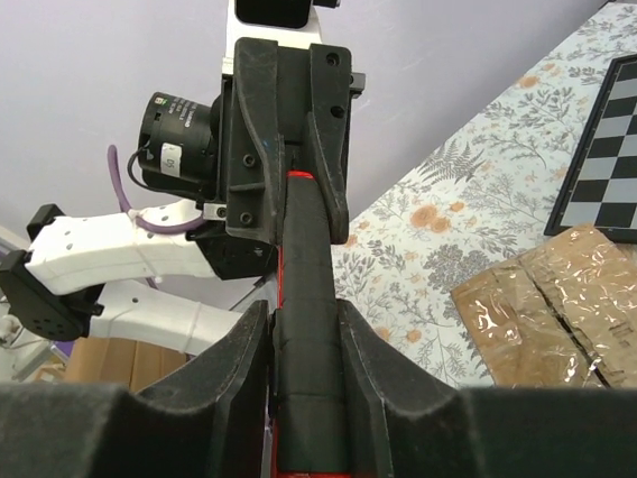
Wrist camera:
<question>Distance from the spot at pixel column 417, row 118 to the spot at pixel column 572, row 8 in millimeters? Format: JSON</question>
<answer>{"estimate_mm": 336}</answer>
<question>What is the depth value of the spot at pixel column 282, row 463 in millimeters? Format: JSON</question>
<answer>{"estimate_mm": 95}</answer>
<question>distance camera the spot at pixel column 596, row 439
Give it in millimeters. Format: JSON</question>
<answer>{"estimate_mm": 31}</answer>
